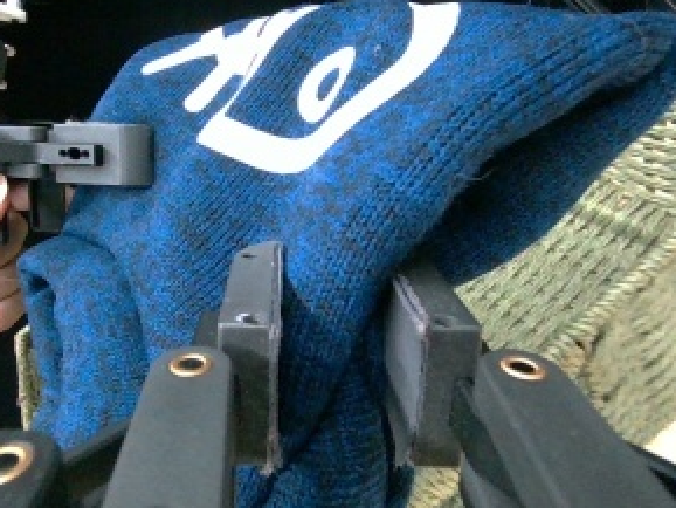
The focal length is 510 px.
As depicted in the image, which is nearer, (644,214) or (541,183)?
(541,183)

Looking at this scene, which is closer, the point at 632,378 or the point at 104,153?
the point at 104,153

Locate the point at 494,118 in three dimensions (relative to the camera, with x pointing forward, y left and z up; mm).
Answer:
(82, -24, 21)

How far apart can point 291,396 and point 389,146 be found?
46 millimetres

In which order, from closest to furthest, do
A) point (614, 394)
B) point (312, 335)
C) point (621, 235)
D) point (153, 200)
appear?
point (312, 335) → point (153, 200) → point (614, 394) → point (621, 235)

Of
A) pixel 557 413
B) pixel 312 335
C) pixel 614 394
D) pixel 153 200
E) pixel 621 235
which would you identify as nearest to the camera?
pixel 557 413

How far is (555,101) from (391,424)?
5.8 centimetres

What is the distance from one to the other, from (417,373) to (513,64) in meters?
0.051

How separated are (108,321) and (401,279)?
10.3 centimetres

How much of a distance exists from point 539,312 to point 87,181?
0.863 ft

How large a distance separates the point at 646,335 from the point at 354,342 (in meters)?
0.164

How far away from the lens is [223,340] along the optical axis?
7.1 centimetres

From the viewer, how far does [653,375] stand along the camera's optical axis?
8.86 inches

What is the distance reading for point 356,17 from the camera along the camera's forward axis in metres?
0.126

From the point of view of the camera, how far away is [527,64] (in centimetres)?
8.3

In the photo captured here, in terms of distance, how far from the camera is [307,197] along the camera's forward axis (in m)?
0.096

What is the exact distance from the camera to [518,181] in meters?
0.099

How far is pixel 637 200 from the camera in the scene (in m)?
0.345

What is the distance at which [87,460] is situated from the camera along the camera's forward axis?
0.196 feet

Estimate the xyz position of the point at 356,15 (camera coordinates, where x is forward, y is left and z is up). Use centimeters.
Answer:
(12.6, -0.4, 5.9)

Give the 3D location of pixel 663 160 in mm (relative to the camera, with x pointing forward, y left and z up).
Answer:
(312, -184, 54)

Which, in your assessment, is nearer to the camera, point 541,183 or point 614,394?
point 541,183

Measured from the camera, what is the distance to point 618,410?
0.222 meters
